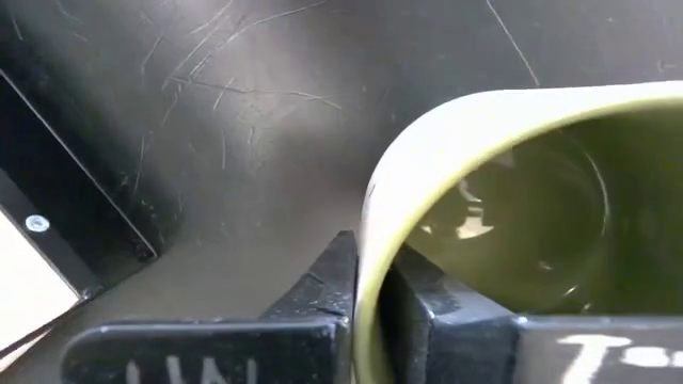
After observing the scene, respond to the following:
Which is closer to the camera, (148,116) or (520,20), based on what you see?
(520,20)

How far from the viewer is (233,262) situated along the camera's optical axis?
6.97 inches

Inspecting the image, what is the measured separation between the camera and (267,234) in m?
0.171

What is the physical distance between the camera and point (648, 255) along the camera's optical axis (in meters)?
0.111

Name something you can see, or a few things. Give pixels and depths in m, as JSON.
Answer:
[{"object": "green hollow", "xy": [534, 235], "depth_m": 0.132}, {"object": "wall", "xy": [256, 160], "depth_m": 0.164}]

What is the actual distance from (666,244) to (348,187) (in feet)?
0.368

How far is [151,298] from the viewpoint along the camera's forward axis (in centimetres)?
18.9

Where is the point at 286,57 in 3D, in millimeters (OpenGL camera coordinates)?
(-23, 60, -153)

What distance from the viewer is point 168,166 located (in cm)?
17.2

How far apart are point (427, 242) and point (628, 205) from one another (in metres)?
0.069

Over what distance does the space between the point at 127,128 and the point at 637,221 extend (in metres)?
0.217

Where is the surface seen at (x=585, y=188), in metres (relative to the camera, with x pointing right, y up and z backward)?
(0.090, 0.002, -0.126)

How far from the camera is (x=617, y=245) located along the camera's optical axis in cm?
12.2

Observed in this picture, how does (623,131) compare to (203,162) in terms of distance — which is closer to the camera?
(623,131)

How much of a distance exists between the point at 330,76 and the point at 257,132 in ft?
0.139

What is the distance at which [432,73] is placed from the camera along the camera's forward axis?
0.145 meters

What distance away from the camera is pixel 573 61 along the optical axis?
136mm

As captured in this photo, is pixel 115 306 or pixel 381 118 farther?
pixel 115 306
